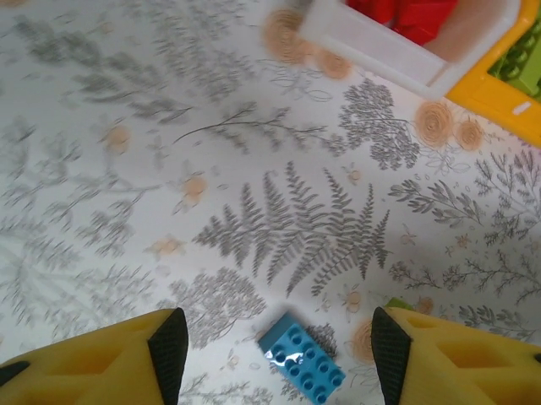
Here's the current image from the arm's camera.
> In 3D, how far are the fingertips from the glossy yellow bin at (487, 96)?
26.0 centimetres
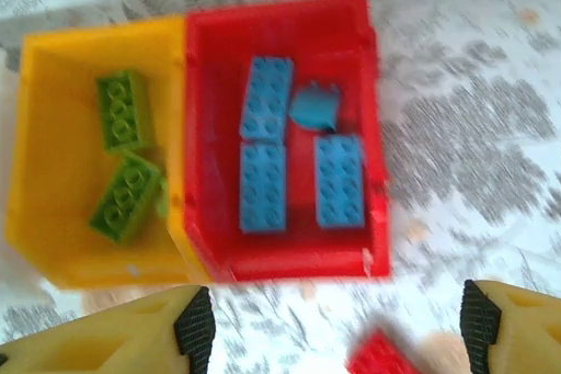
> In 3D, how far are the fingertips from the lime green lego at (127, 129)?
28.8 centimetres
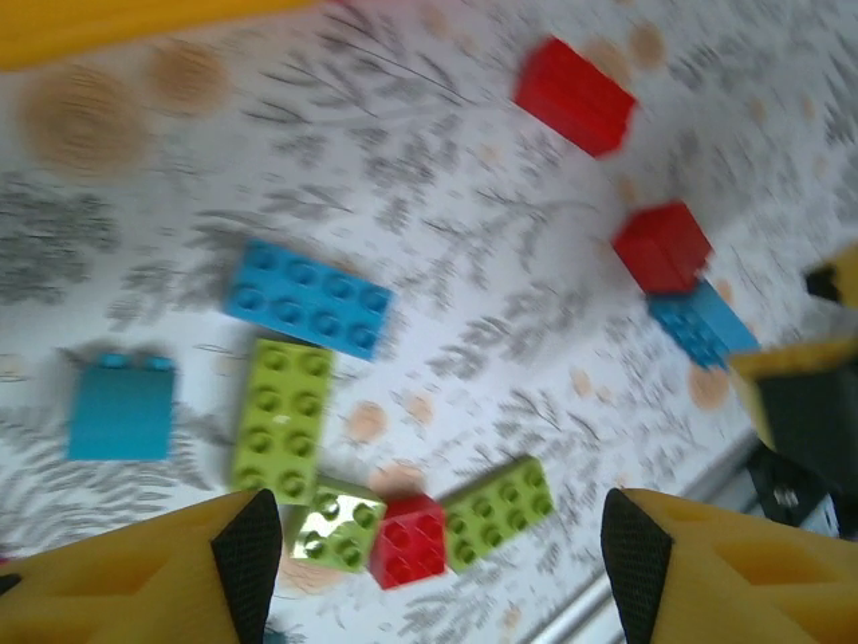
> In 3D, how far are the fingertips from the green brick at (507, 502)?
17.7 centimetres
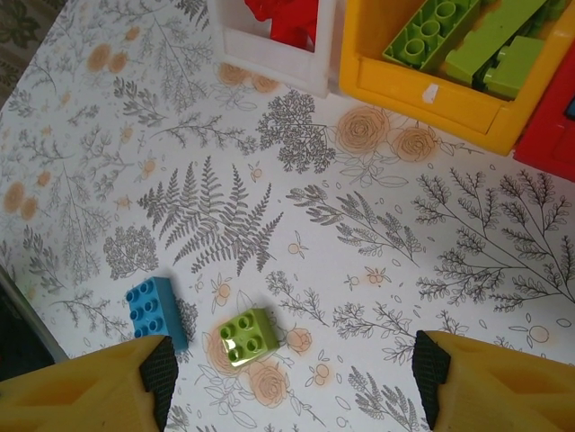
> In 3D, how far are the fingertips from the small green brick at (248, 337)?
16.2 centimetres
